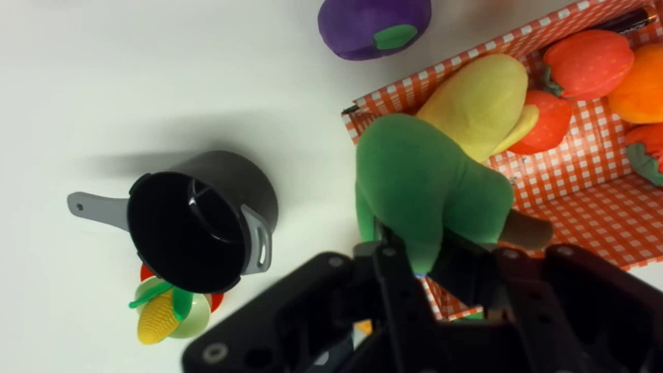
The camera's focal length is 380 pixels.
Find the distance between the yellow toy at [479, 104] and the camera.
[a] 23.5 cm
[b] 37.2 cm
a
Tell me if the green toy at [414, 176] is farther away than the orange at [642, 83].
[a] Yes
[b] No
b
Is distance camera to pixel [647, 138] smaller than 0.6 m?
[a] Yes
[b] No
a
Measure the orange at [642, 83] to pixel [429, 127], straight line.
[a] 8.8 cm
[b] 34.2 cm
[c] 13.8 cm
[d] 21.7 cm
d
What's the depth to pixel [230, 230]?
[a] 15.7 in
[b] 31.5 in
a
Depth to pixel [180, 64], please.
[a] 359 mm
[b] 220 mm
a
